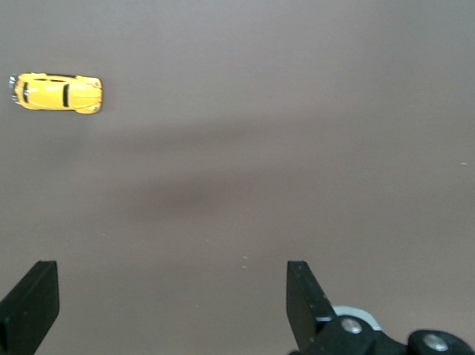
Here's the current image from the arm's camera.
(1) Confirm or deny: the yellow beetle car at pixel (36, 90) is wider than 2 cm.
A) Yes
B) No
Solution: A
